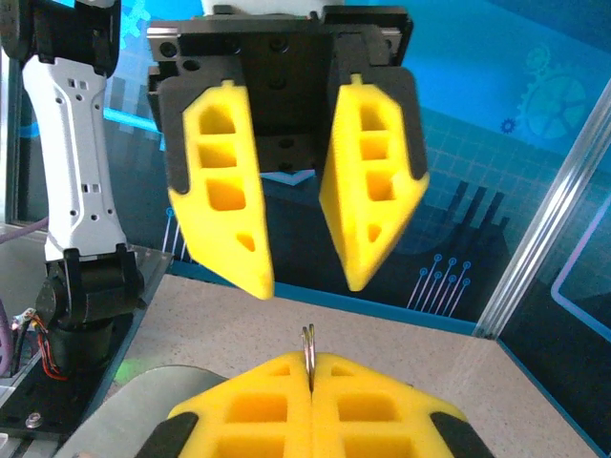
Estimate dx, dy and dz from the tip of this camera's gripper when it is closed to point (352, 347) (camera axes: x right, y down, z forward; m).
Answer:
(0.077, 0.161, 0.542)

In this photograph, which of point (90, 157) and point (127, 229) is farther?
point (127, 229)

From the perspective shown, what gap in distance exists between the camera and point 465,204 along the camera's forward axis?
77.5cm

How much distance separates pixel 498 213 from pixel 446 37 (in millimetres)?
370

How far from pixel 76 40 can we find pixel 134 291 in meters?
0.25

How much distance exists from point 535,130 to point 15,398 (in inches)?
35.47

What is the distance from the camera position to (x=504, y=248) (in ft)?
2.71

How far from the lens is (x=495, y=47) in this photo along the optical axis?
66.5 centimetres

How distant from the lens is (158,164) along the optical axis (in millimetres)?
672

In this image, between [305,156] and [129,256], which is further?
[129,256]

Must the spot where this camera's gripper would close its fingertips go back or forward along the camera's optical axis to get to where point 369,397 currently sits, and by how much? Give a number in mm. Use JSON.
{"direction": "back", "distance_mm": 22}

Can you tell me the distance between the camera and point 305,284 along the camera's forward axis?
31.52 inches

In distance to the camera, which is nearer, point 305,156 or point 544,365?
point 305,156

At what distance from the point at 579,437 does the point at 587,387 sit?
0.09m

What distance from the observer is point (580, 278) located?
0.71m

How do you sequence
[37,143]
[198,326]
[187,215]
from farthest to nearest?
[37,143], [198,326], [187,215]

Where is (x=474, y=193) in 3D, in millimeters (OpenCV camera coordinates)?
(346, -82, 767)

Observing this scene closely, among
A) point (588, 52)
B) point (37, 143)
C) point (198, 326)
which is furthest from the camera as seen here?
point (588, 52)

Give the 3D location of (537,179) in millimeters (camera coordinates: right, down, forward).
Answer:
(480, -110, 770)

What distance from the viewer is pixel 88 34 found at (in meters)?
0.36

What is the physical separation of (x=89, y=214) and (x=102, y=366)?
18.6 cm

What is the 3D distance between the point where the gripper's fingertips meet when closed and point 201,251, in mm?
45

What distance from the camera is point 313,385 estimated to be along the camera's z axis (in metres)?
0.07

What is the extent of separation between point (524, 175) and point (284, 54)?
30.78 inches

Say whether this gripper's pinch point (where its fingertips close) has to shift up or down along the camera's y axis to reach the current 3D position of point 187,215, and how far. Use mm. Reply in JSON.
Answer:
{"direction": "up", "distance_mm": 40}

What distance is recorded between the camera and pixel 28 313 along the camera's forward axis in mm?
380

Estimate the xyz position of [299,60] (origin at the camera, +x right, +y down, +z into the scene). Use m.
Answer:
(-0.003, -0.062, 0.134)
